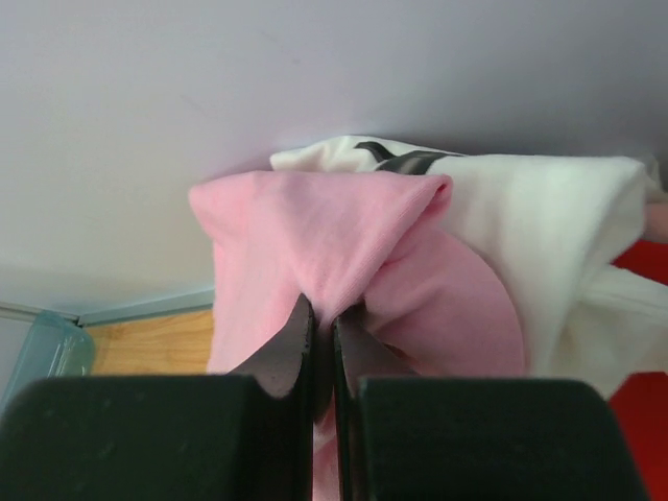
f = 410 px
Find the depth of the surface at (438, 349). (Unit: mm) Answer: Approximately 135 millimetres
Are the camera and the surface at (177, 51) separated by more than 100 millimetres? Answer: Yes
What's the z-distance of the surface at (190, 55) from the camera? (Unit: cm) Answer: Approximately 19.2 centimetres
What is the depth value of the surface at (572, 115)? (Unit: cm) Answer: Approximately 20.8 centimetres
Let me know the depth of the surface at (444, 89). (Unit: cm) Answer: Approximately 20.0 centimetres
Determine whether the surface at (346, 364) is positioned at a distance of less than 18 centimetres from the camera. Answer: Yes
